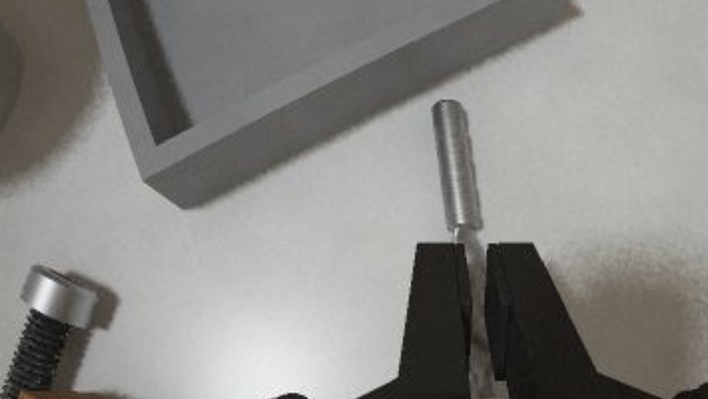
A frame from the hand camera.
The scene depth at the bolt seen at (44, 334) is 0.137 m.
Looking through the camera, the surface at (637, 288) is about 0.136 m away.
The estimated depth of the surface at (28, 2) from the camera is 0.181 m.
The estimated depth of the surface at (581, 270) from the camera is 0.139 m.
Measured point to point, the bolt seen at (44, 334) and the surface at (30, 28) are 0.099 m apart.
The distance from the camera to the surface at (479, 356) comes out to 0.132 m.
